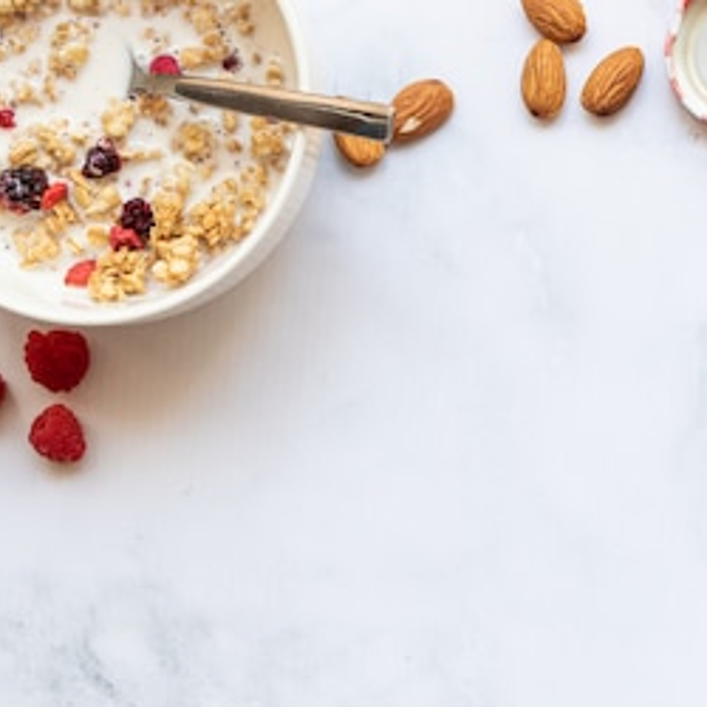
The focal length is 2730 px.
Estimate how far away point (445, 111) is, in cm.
95.1
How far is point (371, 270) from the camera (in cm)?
95.9
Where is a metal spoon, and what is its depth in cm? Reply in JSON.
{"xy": [270, 103], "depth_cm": 88.8}
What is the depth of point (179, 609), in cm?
96.6
